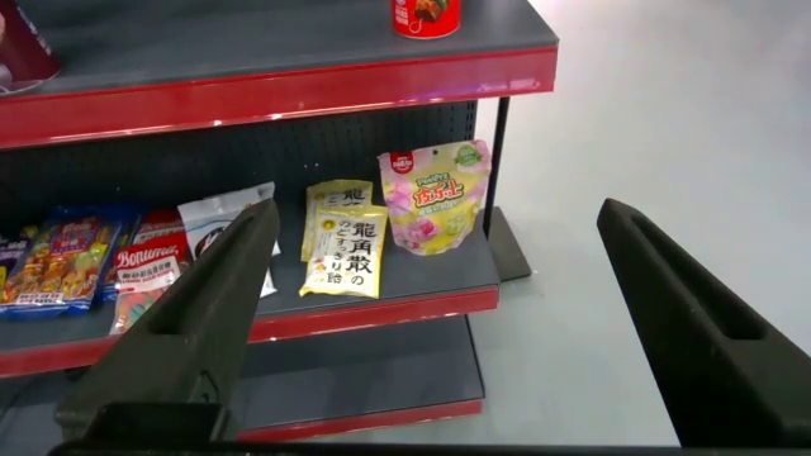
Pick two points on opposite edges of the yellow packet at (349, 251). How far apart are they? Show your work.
True span ≈ 11.9 cm
Edges: (313, 248), (380, 255)
Apparent span = √((380 − 313)² + (255 − 248)²) = 67 px
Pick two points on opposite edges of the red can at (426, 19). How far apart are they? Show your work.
True span ≈ 6.3 cm
Edges: (393, 19), (460, 19)
Apparent span = 460 − 393 = 67 px
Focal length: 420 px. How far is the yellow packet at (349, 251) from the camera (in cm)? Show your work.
Distance from the camera = focal length × true span / apparent span = 420 × 11.9 / 67 = 74.6 cm
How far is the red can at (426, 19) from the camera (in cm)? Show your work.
Distance from the camera = focal length × true span / apparent span = 420 × 6.3 / 67 = 39.5 cm
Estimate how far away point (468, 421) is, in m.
1.057
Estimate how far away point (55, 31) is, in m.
0.446
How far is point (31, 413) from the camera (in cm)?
100.1
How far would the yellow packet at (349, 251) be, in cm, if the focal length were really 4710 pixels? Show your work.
Distance from the camera = focal length × true span / apparent span = 4710 × 11.9 / 67 = 836.6 cm
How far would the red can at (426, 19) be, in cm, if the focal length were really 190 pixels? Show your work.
Distance from the camera = focal length × true span / apparent span = 190 × 6.3 / 67 = 17.9 cm
